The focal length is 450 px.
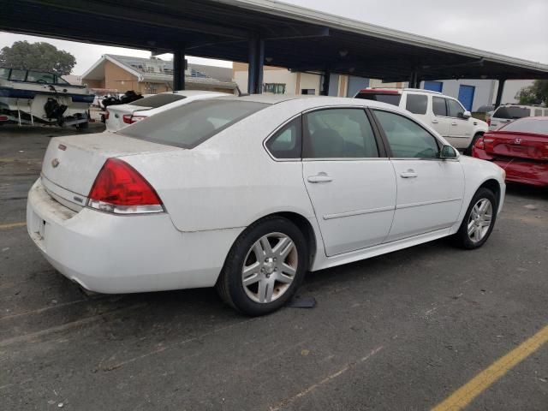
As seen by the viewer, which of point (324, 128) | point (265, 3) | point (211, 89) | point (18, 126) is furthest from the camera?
point (211, 89)

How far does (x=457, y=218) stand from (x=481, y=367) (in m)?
2.18

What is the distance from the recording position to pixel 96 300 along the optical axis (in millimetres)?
3244

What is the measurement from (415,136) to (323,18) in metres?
8.24

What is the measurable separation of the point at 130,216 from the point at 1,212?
374 centimetres

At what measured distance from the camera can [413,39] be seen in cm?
1416

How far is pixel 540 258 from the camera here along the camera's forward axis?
4.80 m

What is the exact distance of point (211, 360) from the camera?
263 cm

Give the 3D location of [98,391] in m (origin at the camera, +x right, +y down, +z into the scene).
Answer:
(-0.90, 0.96, 2.30)

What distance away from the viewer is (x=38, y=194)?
10.6 ft

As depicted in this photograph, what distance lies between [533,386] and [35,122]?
1564cm

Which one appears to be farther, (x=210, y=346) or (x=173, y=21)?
(x=173, y=21)

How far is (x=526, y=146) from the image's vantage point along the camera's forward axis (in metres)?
7.76

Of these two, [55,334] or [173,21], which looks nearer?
[55,334]

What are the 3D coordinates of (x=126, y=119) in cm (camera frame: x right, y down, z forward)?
(-273, -159, 829)

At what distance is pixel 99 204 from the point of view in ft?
8.39

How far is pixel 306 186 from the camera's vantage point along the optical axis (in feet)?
10.3

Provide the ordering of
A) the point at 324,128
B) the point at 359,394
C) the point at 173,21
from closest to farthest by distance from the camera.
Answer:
1. the point at 359,394
2. the point at 324,128
3. the point at 173,21

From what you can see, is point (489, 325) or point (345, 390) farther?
point (489, 325)

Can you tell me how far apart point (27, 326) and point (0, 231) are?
2.21 m

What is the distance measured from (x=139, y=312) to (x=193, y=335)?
0.50 metres

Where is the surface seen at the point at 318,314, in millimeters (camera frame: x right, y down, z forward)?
(319, 789, 3242)

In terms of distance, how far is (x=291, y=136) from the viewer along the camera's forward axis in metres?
3.22
